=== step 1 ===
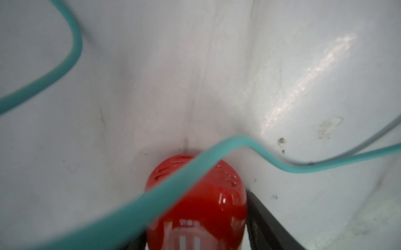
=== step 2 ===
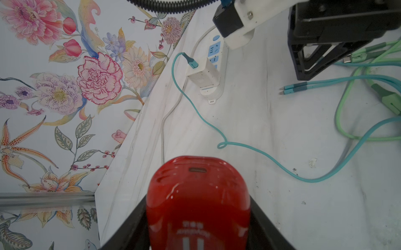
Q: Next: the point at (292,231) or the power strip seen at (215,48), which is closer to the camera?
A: the point at (292,231)
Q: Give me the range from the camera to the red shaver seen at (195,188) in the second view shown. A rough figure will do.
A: 0.07 m
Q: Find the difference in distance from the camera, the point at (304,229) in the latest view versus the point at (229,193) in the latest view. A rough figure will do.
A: 0.11 m
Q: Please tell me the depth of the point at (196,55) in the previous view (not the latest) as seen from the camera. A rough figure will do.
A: 0.07 m
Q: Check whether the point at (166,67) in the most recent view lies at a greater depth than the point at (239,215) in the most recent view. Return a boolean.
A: true
